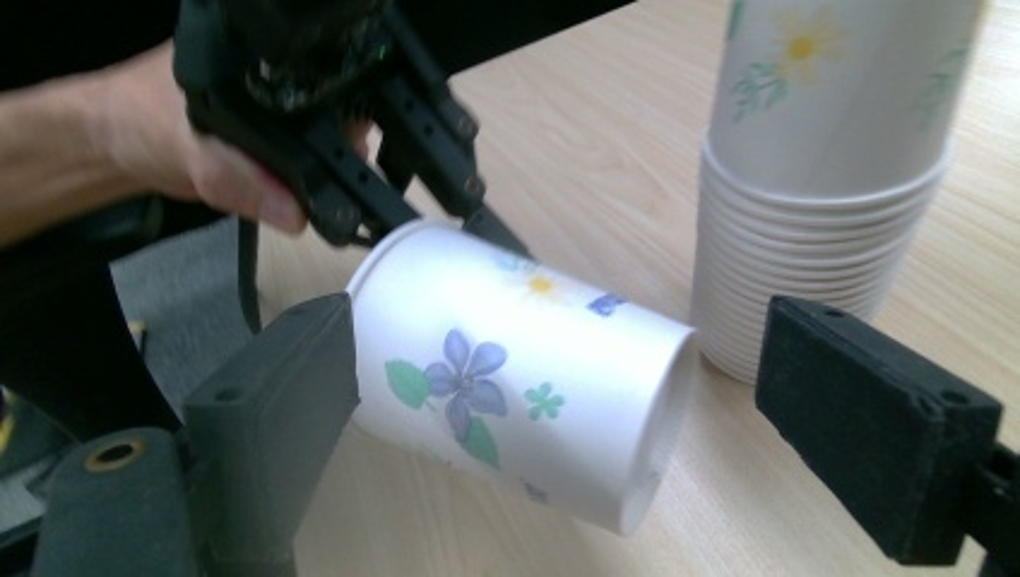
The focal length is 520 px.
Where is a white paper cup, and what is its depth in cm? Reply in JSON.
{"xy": [525, 376], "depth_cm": 12.0}
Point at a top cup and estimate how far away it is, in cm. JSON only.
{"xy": [845, 70], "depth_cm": 13.0}
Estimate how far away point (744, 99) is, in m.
0.152
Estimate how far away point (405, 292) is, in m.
0.136
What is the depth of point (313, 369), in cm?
7.7
